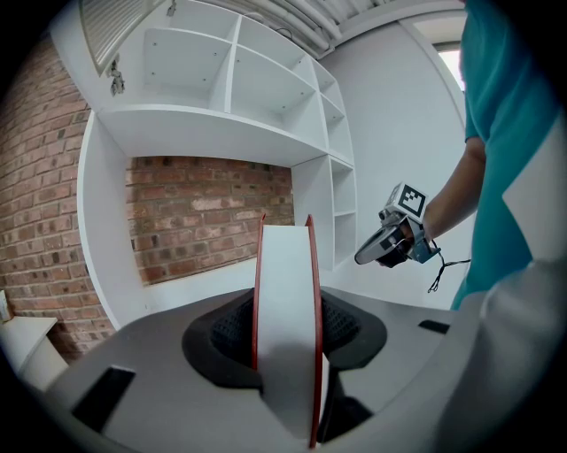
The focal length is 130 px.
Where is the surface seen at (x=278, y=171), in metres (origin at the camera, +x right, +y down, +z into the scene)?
(-0.026, -0.306, 0.720)

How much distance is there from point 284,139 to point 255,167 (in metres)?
0.292

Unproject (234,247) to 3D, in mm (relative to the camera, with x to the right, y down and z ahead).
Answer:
(-224, 101, 590)

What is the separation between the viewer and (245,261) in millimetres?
548

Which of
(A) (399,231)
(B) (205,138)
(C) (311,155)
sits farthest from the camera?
(C) (311,155)

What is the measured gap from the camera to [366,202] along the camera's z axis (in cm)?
89.6

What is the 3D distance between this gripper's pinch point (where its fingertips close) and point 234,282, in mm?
479

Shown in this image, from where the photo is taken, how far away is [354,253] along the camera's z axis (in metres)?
0.705

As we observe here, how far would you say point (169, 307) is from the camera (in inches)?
13.41

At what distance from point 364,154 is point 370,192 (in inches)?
11.65

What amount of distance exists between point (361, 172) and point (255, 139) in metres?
0.874

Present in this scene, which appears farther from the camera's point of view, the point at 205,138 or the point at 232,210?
the point at 232,210

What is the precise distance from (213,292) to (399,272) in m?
0.936

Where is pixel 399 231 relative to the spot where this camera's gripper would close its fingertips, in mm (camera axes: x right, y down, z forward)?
(217, -42, 103)

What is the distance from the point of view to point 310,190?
602 millimetres

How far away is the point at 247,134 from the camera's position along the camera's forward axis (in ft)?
1.057

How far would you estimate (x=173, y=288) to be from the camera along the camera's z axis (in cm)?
36.6

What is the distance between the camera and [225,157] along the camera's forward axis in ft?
1.507

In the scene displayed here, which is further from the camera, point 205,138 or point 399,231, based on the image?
point 205,138

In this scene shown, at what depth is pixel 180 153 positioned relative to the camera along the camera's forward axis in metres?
0.353

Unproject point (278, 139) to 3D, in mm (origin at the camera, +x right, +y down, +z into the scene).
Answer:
(-14, -267, 372)

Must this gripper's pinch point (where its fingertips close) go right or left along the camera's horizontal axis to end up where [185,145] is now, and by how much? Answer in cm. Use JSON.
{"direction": "left", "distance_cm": 30.0}

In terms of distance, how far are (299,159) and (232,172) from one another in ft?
1.015

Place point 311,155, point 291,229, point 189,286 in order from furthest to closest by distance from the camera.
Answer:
point 311,155 > point 189,286 > point 291,229

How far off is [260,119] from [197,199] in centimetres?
47.9

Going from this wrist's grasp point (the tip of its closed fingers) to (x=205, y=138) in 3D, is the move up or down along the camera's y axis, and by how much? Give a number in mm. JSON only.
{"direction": "up", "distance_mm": 297}

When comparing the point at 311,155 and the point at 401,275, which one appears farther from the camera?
the point at 401,275
